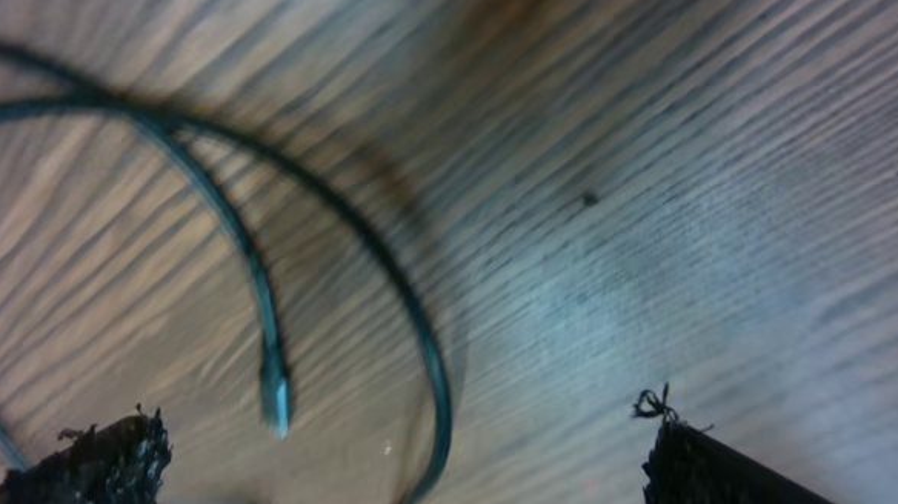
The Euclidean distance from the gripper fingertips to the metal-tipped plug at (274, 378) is 84 mm.
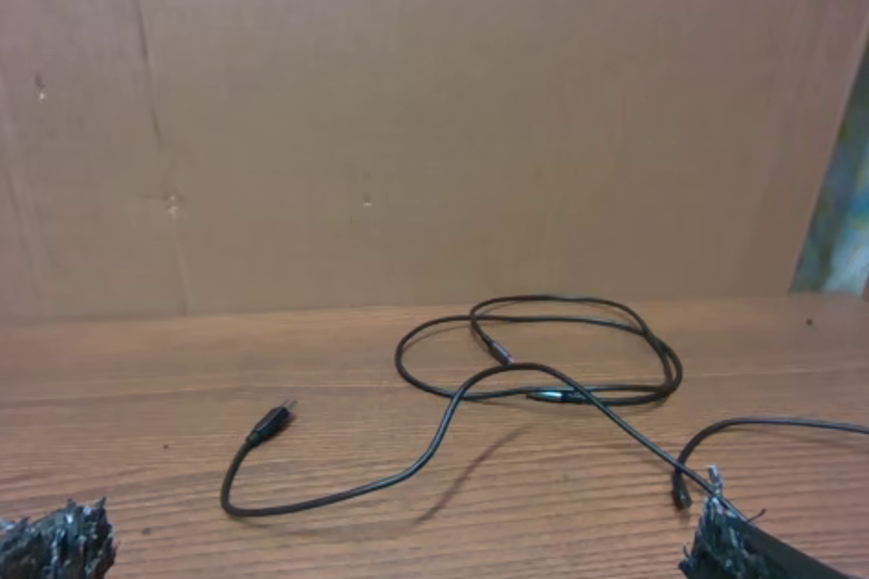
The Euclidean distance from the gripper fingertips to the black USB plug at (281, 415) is 357 mm.
